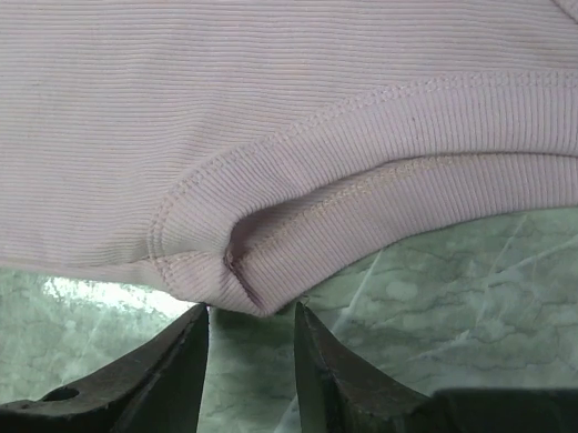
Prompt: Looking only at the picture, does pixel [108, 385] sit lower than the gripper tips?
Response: yes

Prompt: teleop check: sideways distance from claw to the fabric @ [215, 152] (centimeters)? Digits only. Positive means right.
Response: -1.2

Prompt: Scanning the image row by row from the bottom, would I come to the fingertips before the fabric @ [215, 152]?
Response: yes

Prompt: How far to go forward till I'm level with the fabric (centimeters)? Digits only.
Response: 4.1

